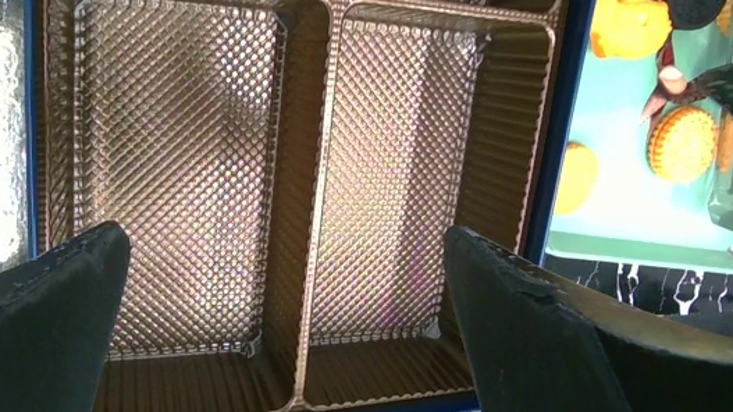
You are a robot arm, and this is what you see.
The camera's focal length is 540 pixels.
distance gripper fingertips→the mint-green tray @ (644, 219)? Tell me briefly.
approx 12.2 inches
